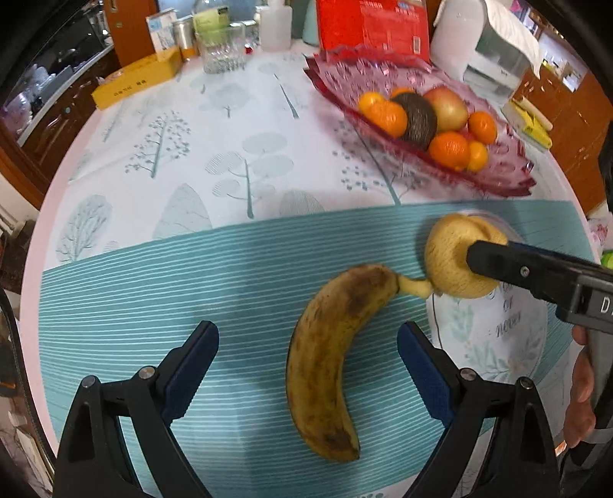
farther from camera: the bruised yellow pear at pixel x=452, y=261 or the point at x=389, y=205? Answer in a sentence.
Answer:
Out of the bruised yellow pear at pixel x=452, y=261 and the point at x=389, y=205, the one further from the camera is the point at x=389, y=205.
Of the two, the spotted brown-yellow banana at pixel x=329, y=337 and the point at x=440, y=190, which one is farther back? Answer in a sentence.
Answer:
Between the spotted brown-yellow banana at pixel x=329, y=337 and the point at x=440, y=190, the greater distance from the camera belongs to the point at x=440, y=190.
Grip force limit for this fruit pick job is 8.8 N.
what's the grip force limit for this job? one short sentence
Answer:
The grip force limit is 8.8 N.
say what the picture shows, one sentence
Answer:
A gripper is positioned over a table with a ripe banana on a teal mat, a round yellow fruit beside it and a bowl of fruit behind.
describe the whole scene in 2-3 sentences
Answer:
A table with a tree-print cloth has a teal striped area in front, where a browning banana and a round yellow fruit sit near the gripper's black jaws. Behind them are a pinkish-red bowl of mixed fruit, a red package, a glass and some other household items. Part of a person's hand shows at the right edge.
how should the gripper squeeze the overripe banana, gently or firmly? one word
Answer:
Gently
